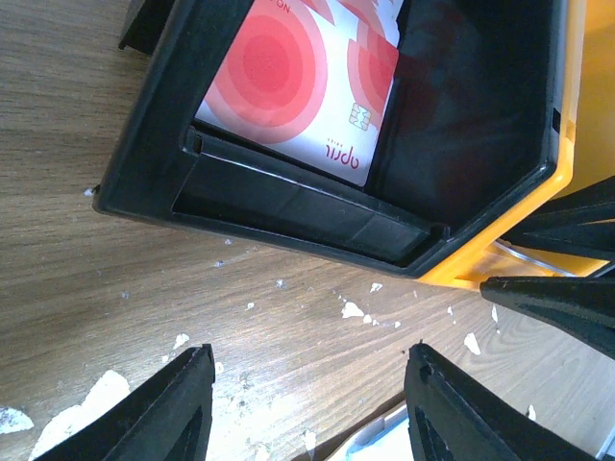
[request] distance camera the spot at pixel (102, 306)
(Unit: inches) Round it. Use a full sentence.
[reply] The camera is separated from the spot at pixel (102, 306) by 4 inches.
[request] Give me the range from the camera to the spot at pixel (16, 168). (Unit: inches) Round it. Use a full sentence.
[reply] From where the picture was taken, the spot at pixel (16, 168) is about 4 inches away.
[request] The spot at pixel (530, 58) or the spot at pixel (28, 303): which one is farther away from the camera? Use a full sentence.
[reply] Ranking the spot at pixel (530, 58) and the spot at pixel (28, 303) by depth, the farther comes out as the spot at pixel (530, 58).
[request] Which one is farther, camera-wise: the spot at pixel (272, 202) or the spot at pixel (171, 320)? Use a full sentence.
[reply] Between the spot at pixel (272, 202) and the spot at pixel (171, 320), the more distant from the lens is the spot at pixel (171, 320).
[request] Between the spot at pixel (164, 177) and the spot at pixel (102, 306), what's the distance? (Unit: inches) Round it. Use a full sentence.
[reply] Taking depth into account, the spot at pixel (164, 177) and the spot at pixel (102, 306) are 2 inches apart.
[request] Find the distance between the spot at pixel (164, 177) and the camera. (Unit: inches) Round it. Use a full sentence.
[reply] The photo places the spot at pixel (164, 177) at a depth of 3 inches.
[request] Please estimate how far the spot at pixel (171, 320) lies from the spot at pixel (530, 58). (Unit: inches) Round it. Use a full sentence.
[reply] The real-world distance between the spot at pixel (171, 320) and the spot at pixel (530, 58) is approximately 6 inches.
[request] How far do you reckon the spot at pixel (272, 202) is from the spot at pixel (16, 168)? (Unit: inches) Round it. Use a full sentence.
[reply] The straight-line distance between the spot at pixel (272, 202) and the spot at pixel (16, 168) is 3 inches.
